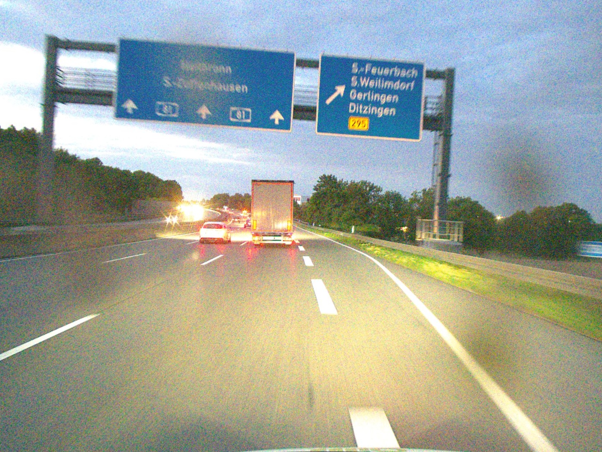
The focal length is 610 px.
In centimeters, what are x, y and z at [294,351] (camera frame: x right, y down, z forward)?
(-8, 143, 726)

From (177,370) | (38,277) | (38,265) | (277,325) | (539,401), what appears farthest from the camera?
(38,265)

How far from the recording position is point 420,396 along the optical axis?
5.44 m

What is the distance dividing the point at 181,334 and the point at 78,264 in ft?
44.1

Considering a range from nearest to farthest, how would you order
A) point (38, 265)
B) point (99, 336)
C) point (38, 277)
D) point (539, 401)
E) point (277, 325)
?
point (539, 401) → point (99, 336) → point (277, 325) → point (38, 277) → point (38, 265)

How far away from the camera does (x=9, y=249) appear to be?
24.0 metres

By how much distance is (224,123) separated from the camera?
104 feet

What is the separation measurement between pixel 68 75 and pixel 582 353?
30108mm

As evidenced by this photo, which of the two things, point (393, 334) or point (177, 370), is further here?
point (393, 334)

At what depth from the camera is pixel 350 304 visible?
11614 millimetres

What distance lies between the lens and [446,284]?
15.7m

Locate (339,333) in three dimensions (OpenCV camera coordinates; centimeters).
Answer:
(54, 143, 846)

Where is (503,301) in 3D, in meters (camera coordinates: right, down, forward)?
(4.11, 1.47, 12.16)

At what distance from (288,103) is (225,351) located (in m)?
25.4

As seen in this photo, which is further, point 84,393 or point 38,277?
point 38,277

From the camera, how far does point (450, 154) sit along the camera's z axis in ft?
105

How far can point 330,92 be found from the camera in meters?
31.7

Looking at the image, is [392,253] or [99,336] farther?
[392,253]

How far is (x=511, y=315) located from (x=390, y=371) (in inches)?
188

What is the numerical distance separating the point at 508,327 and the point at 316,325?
2.92m

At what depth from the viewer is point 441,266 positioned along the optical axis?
59.0 ft

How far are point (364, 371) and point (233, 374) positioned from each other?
4.41 ft

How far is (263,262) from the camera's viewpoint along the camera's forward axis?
23347mm
